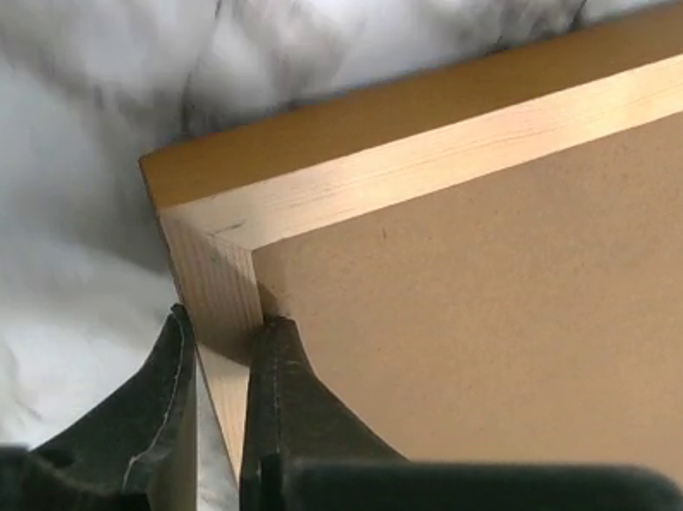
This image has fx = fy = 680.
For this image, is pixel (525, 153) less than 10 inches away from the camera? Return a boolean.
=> true
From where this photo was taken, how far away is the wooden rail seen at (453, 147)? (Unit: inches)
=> 5.3 inches
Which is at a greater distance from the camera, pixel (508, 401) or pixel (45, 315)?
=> pixel (508, 401)
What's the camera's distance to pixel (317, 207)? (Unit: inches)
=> 5.1 inches
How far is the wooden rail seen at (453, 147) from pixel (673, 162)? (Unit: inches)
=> 3.2 inches
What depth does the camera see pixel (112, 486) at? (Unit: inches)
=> 2.4 inches
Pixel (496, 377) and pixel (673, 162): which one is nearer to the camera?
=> pixel (673, 162)
